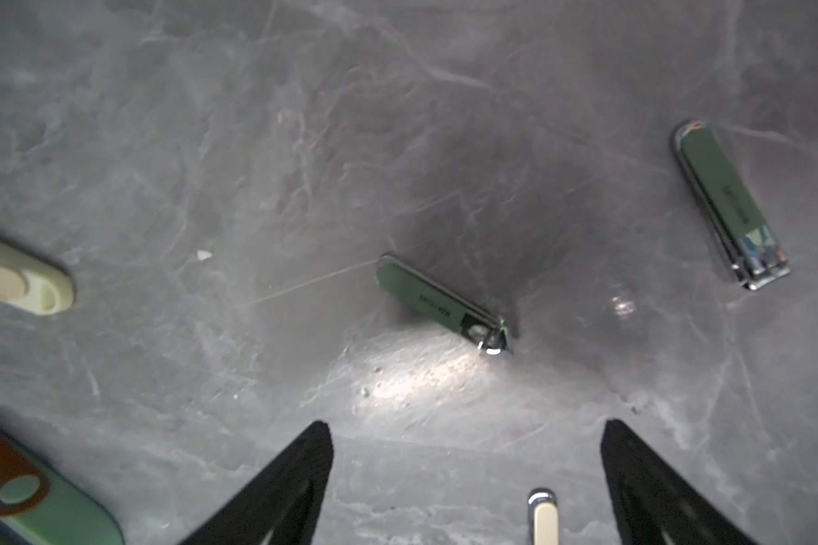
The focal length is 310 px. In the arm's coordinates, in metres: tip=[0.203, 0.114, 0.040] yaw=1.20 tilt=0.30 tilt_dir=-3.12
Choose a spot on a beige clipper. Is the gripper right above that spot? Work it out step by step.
Beige clipper: at (543, 516)
Where the gripper would land: (461, 374)
Gap right in the image: about 0.037 m
Gap up in the image: about -0.061 m
Image right, in the arm's axes = (cos(yaw), sin(yaw)) = (cos(1.20), sin(1.20)) = (0.362, 0.932)
Image up, in the arm's axes = (-sin(yaw), cos(yaw)) = (-0.932, 0.362)
Move = gap right * image right + gap up * image up = 0.037 * (0.362, 0.932) + (-0.061) * (-0.932, 0.362) = (0.070, 0.012) m
Target = tip + move = (0.203, 0.114) + (0.070, 0.012) = (0.273, 0.126) m
Distance to move = sqrt(0.070^2 + 0.012^2) = 0.071 m
Lined up (within 0.02 m)? 0.071 >= 0.02, so no
